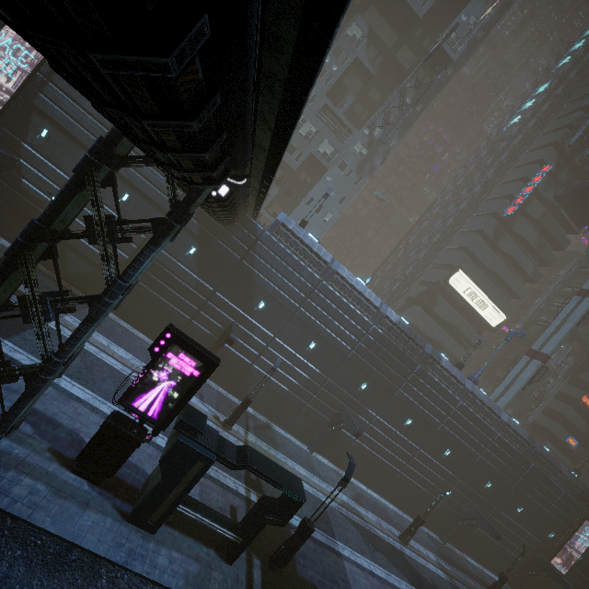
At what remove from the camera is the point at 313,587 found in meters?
13.4

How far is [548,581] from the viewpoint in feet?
110

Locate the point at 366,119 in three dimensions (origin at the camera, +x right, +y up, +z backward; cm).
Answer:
(1000, 2428, -4078)

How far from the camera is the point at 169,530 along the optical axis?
36.0 ft

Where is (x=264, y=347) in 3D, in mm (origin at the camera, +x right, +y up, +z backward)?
(-2422, -4284, -23844)

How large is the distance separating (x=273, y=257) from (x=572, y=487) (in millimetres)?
42180

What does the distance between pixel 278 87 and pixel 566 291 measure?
207 feet

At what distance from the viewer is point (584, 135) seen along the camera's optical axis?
36219 mm

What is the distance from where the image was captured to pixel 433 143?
63.8 meters

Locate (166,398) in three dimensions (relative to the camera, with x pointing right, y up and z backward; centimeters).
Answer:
(-461, -375, -1059)

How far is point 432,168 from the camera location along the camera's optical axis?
207 ft

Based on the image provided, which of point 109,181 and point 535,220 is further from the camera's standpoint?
point 535,220

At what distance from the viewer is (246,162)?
7918 mm

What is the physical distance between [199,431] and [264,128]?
32.0 ft

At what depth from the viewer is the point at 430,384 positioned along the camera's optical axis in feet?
88.5

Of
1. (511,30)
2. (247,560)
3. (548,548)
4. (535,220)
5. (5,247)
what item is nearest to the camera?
(247,560)

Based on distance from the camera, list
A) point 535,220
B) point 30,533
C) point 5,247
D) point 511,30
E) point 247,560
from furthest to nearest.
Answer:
point 511,30, point 535,220, point 5,247, point 247,560, point 30,533

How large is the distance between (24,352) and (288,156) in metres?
31.6

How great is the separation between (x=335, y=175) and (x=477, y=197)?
2392cm

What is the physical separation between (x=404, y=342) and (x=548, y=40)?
278 ft

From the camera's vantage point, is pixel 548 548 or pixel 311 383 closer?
pixel 311 383

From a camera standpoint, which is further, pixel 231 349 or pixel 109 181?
pixel 231 349

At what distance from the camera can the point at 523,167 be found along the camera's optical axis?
40156 mm
